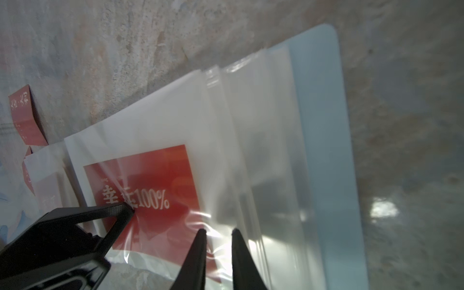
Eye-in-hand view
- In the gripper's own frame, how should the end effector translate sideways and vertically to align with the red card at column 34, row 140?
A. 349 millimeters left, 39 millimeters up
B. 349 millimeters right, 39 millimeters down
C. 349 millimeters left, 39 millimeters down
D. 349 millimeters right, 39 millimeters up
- C
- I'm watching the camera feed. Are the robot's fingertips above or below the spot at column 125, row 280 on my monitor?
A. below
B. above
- B
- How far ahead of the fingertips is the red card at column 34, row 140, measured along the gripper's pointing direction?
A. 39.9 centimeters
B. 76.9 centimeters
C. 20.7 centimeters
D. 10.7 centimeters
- C
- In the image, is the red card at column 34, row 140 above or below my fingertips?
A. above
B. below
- A
